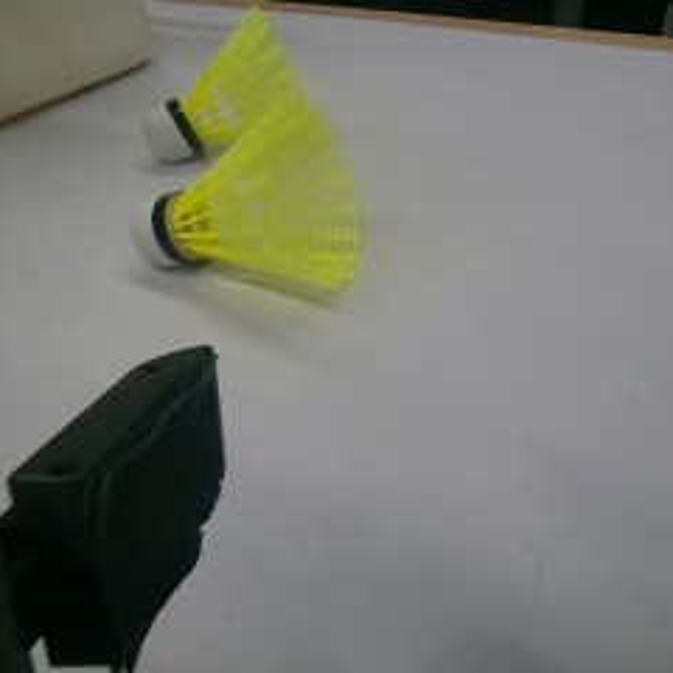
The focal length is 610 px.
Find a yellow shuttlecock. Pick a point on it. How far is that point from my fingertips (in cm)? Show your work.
Where the fingertips would meet: pixel (456, 371), depth ≈ 11.2 cm
Yellow shuttlecock: pixel (245, 79), depth ≈ 28.2 cm
Forward = object depth - fingertip depth = 28.2 - 11.2 = 17.0 cm
Right of the fingertips ≈ -8.4 cm
Down from the fingertips ≈ -12.5 cm
Distance = √(forward² + right² + down²) = √(17.0² + (-8.4)² + (-12.5)²) = 22.7 cm
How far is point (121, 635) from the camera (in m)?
0.06
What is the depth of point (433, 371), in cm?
18.6
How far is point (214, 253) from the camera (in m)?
0.21
